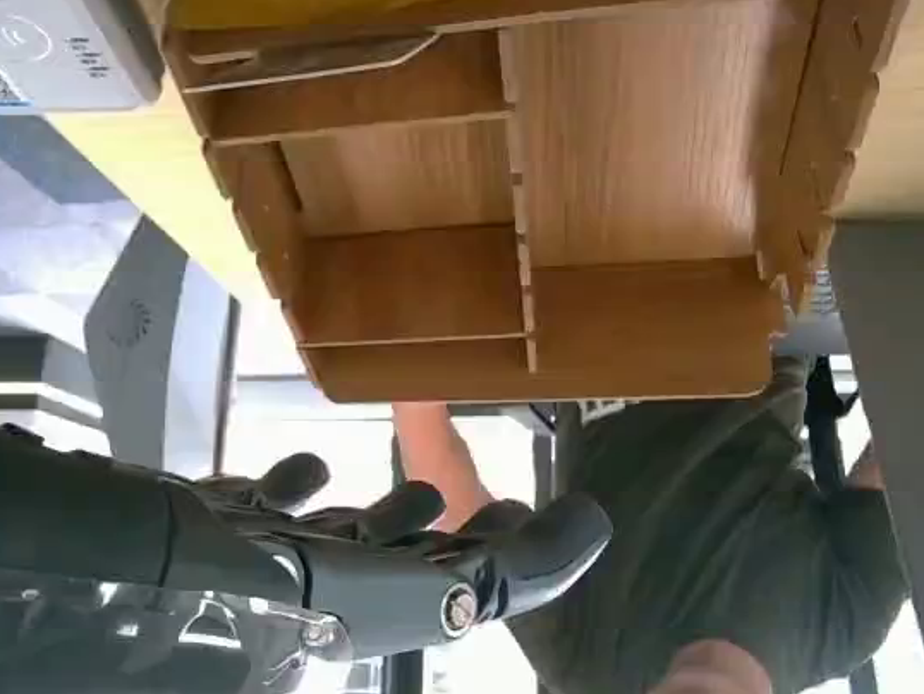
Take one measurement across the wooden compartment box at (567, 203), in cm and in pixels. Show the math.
Real size: about 20.2 cm
Edges: (248, 239), (849, 173)
Size in the image = sqrt((849 - 248)^2 + (239 - 173)^2) = 605 px
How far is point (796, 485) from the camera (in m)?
1.012
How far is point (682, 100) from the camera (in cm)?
26.4
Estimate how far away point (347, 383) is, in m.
0.330
